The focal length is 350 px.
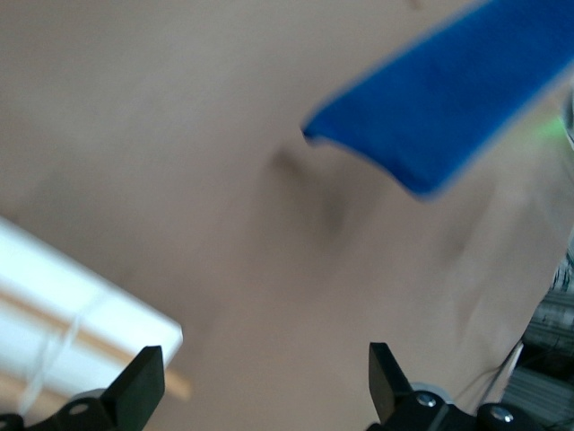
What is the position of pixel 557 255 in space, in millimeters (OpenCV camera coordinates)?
(683, 92, 879)

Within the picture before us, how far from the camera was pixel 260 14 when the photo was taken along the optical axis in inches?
18.67

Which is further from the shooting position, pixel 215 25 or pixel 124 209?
pixel 215 25

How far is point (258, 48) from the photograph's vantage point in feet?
1.556

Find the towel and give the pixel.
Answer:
(448, 118)

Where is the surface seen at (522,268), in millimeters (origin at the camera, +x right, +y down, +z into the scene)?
(540, 113, 799)

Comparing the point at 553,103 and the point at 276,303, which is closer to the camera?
the point at 276,303

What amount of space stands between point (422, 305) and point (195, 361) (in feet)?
1.365

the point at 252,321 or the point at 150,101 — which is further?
the point at 252,321

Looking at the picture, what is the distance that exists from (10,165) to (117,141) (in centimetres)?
10.2

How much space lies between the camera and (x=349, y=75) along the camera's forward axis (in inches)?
21.63

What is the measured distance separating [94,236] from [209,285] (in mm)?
145

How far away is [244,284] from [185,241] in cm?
9.8

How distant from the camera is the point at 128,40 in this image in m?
0.396

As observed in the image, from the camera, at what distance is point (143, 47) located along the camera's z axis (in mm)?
404

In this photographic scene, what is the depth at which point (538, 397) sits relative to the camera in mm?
1376

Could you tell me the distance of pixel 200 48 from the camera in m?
0.435

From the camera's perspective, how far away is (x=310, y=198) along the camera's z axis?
0.517m
